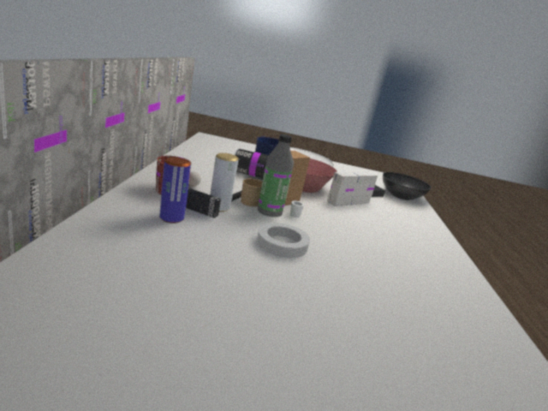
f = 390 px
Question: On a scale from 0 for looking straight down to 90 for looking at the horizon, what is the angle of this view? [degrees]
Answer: Approximately 68°

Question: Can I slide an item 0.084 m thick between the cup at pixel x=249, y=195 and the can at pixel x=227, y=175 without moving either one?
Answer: No

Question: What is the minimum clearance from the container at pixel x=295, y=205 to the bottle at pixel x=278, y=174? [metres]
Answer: Approximately 0.018 m

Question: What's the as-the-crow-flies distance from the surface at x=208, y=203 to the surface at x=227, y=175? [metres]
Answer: Approximately 0.078 m

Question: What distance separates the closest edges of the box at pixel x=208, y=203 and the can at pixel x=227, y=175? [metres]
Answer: Approximately 0.016 m

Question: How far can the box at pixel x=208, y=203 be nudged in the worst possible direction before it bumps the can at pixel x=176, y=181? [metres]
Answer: Approximately 0.042 m

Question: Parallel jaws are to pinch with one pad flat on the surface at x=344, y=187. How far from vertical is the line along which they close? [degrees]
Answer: Approximately 89°

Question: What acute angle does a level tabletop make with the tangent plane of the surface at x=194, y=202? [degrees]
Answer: Approximately 90°

